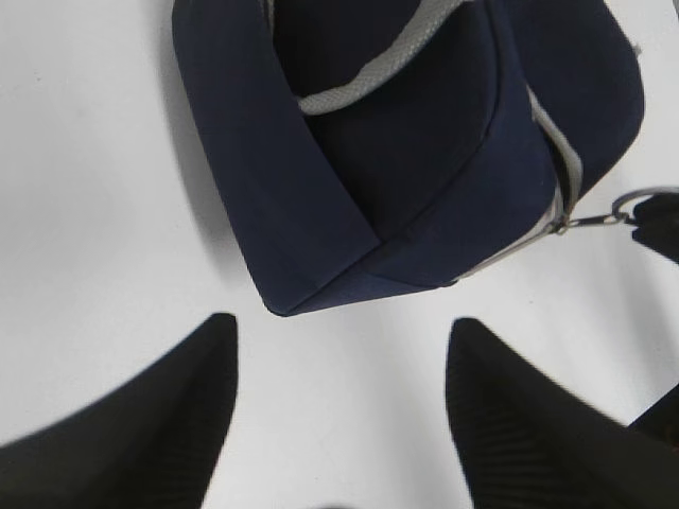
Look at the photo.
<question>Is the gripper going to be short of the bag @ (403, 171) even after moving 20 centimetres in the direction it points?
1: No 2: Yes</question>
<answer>1</answer>
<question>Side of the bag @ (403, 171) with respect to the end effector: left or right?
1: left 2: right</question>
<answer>2</answer>
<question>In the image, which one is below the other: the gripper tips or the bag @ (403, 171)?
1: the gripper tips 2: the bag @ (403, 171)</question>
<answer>1</answer>
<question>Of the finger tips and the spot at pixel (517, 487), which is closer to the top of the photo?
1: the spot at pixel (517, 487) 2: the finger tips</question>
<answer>2</answer>
